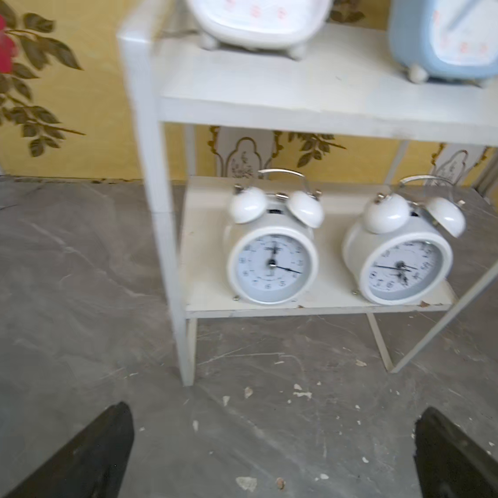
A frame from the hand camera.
Along the line the hand is pointing, how far ahead of the fingertips does the light blue rounded-square clock lie in inches? Answer: Approx. 6.1 inches
How far sideways must you move the gripper to be aligned with the light blue rounded-square clock in inches? Answer: Right 4.5 inches
